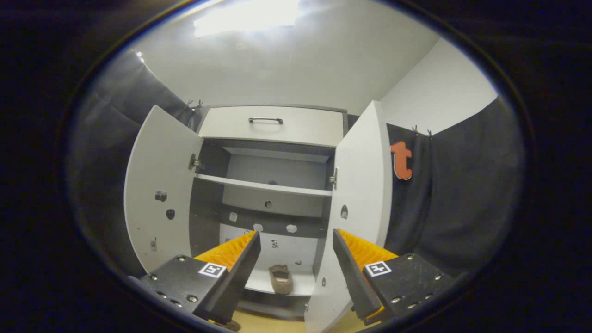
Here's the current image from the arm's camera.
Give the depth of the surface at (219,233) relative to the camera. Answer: 0.626 metres.
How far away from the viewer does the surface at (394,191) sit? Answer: 0.686 metres.
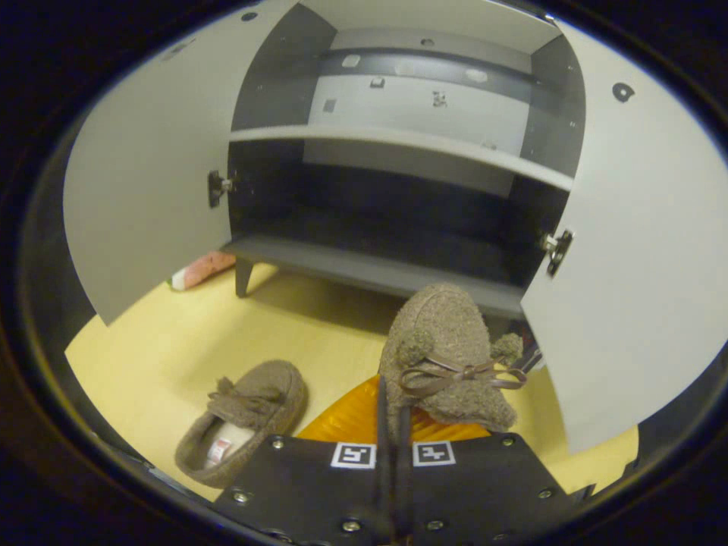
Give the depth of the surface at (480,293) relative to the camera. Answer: 0.282 metres.
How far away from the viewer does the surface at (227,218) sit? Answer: 0.333 metres.
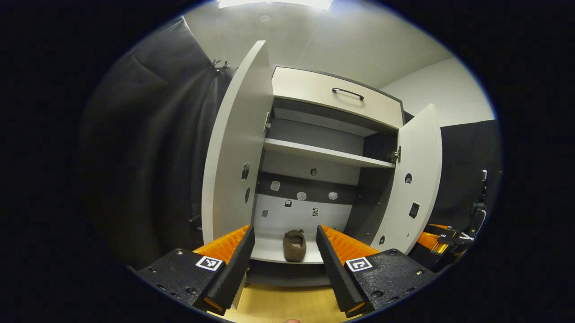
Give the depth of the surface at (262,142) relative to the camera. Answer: 0.397 metres.
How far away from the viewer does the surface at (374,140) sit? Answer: 0.590 metres.
